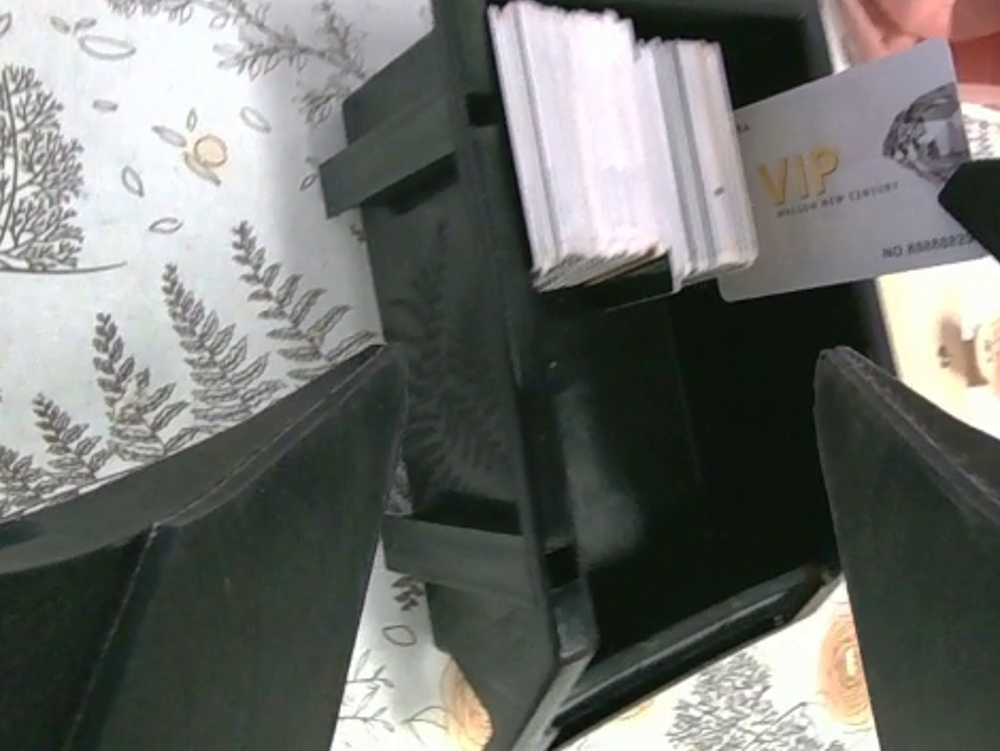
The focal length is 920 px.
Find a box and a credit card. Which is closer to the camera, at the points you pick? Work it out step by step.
Box: pixel (654, 432), depth ≈ 28.9 cm
Credit card: pixel (837, 167), depth ≈ 23.2 cm
Comparison: 23.2 < 28.9
Closer: credit card
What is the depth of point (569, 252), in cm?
18.0
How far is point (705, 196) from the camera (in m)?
0.21
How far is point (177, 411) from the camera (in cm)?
20.7
